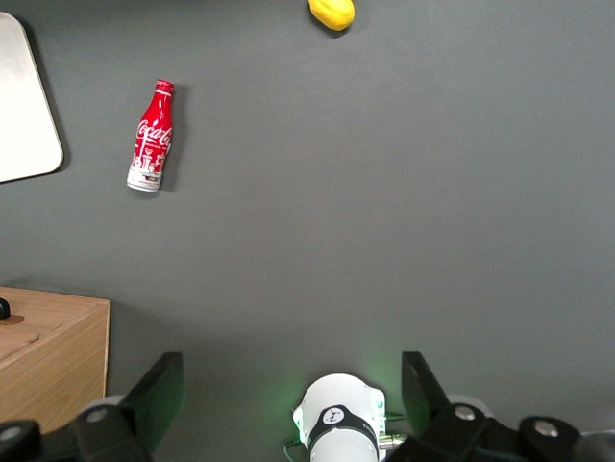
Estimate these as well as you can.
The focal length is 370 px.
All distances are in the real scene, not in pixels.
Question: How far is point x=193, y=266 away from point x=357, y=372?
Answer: 39.4 cm

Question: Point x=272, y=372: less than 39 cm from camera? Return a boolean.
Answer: false

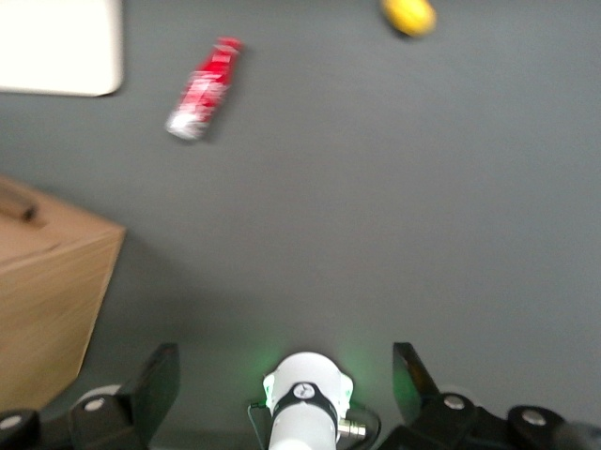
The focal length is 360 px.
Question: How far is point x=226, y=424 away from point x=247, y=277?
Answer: 35.6 cm

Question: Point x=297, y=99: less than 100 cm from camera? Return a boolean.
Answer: true

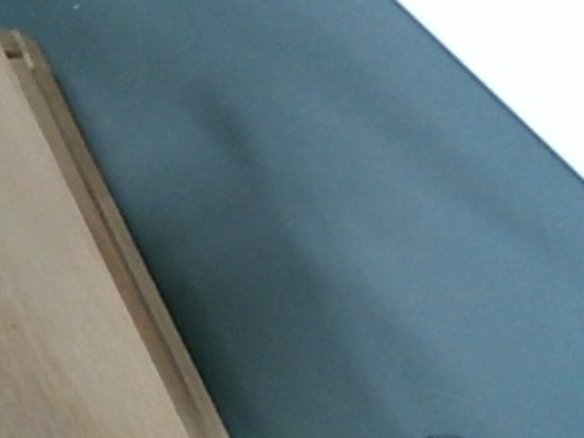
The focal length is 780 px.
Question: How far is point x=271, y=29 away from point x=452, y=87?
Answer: 8.9 cm

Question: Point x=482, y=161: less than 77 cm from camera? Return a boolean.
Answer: true

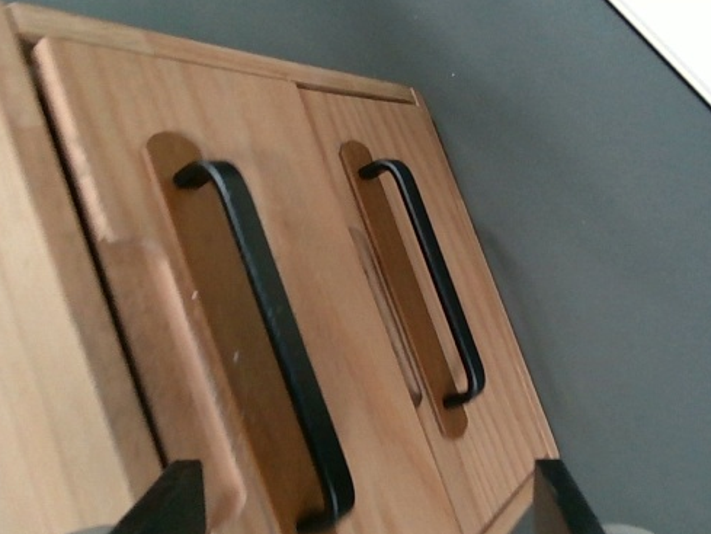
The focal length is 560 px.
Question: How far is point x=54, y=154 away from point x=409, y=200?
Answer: 19.6 cm

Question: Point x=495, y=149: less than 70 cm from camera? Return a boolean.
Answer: true

